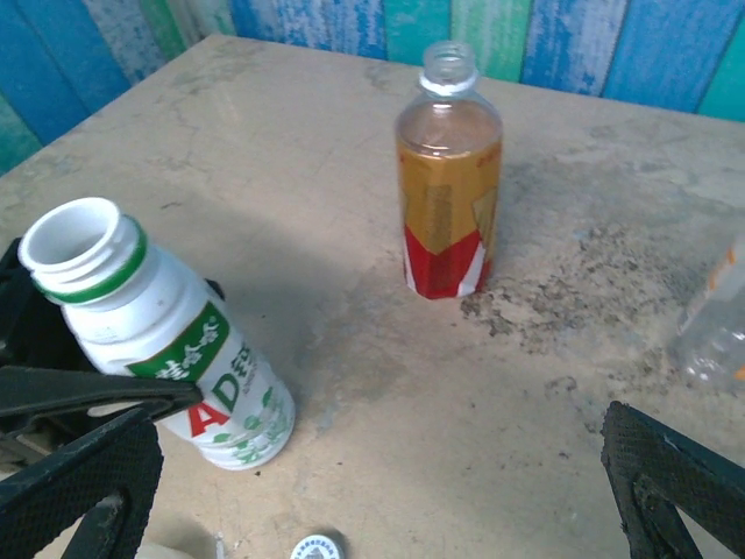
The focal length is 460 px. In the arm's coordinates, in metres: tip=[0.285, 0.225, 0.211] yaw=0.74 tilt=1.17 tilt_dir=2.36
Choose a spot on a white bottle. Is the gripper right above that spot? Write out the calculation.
White bottle: at (143, 317)
Going straight down, the gripper lands: below the image
Offset right in the image ≈ -0.099 m
Offset up in the image ≈ 0.066 m
Image right, in the arm's axes = (cos(yaw), sin(yaw)) = (cos(0.74), sin(0.74)) = (0.738, 0.674)
Image up, in the arm's axes = (-sin(yaw), cos(yaw)) = (-0.674, 0.738)
Move = offset right × image right + offset up × image up = -0.099 × (0.738, 0.674) + 0.066 × (-0.674, 0.738) = (-0.118, -0.018) m
Target = tip + move = (0.285, 0.225) + (-0.118, -0.018) = (0.167, 0.207) m
Length of the move = √((-0.118)² + (-0.018)²) = 0.119 m
Lined up (within 0.02 m)? 0.119 ≥ 0.02, so no
